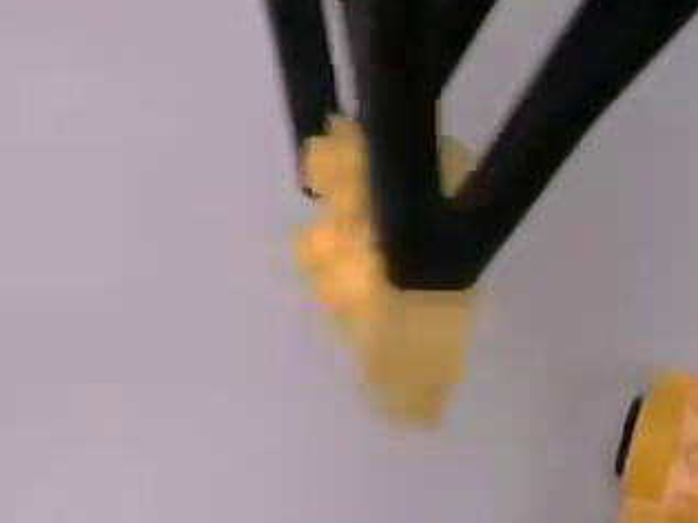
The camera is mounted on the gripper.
The surface at (488, 220) to the surface at (187, 402), how far (mm)? -> 243
The surface at (621, 324) to the surface at (111, 278), how far (mm)? -> 209
The surface at (355, 216) to the surface at (21, 3), how far (mm)? -> 371
Which of these two is further from the camera: the surface at (111, 278), the surface at (621, 324)? -> surface at (111, 278)
How far does the camera sit from the surface at (488, 220) (mm)? -> 127
Need the closer of the surface at (21, 3) and the surface at (355, 216) to the camera. -> surface at (355, 216)
What's the distance from my viewpoint to the surface at (187, 402) (mm)? -> 346
What's the distance from my viewpoint to the surface at (229, 12) (mm)? -> 397
